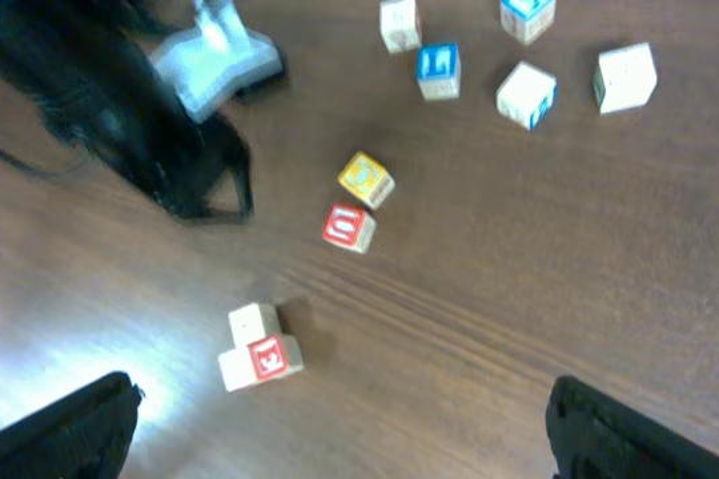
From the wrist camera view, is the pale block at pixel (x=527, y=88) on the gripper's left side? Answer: No
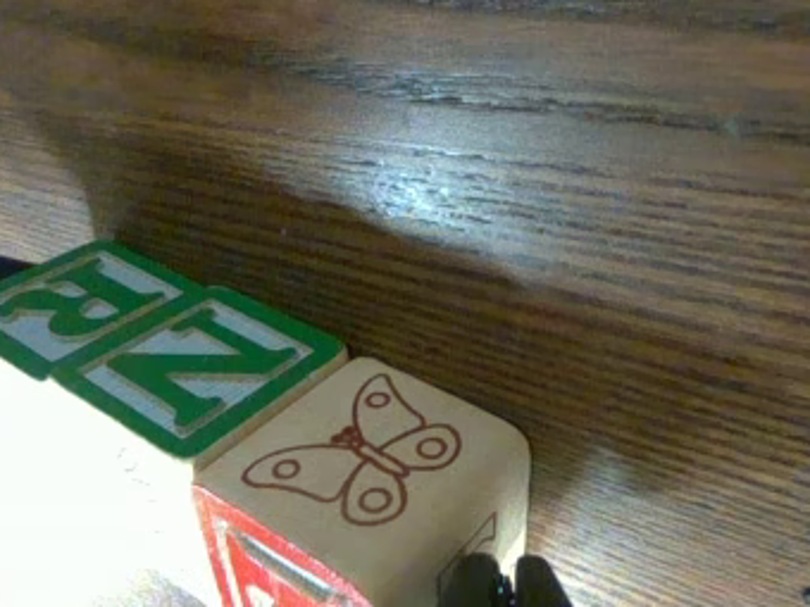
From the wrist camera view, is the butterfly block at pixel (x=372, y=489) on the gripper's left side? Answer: Yes
